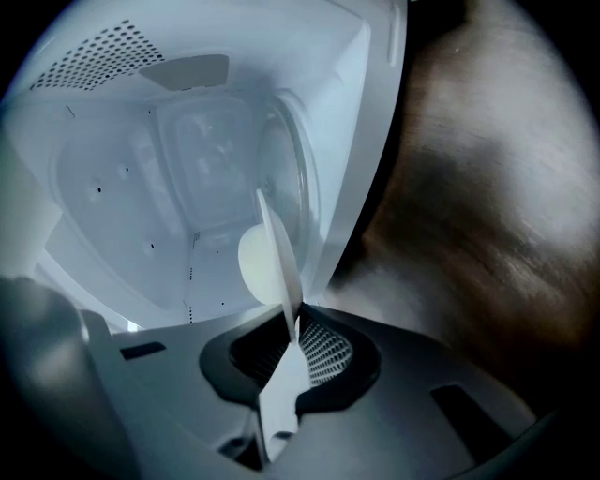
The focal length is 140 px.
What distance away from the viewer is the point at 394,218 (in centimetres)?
9.2

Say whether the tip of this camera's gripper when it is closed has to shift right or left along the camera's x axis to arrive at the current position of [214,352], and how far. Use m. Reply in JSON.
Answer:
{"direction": "left", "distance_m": 0.028}

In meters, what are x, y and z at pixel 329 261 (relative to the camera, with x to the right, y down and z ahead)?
(0.027, 0.021, 0.128)

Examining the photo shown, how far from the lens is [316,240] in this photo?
0.366 ft

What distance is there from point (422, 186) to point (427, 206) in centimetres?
1.3

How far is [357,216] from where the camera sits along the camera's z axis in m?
0.099

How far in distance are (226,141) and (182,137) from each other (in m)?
0.086

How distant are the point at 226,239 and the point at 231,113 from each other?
270mm

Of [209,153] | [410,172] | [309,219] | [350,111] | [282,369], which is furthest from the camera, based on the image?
[209,153]

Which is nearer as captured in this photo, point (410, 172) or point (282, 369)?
point (410, 172)

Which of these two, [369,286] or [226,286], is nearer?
[369,286]

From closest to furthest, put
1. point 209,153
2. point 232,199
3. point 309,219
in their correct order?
point 309,219 < point 209,153 < point 232,199

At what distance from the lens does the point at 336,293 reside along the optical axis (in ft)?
0.621

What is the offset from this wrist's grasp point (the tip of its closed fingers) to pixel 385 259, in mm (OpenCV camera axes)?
(79, -35, 0)

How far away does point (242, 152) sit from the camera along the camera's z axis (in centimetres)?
25.6

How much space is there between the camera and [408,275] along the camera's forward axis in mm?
90

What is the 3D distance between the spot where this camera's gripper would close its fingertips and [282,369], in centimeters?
14.9

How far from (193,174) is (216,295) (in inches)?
9.66

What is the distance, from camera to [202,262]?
26.2 centimetres

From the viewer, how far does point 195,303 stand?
192mm

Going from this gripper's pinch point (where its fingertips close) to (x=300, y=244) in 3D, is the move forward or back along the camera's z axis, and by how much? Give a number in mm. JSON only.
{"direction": "forward", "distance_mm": 31}

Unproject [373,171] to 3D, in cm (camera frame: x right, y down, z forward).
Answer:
(4.4, -4.0, 7.5)

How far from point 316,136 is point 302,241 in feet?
0.287

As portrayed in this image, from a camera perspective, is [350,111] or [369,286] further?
[369,286]

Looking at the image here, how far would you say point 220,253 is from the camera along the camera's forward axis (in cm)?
29.4

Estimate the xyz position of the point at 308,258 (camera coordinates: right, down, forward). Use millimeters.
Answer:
(9, 19, 131)

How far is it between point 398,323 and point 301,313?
0.301ft
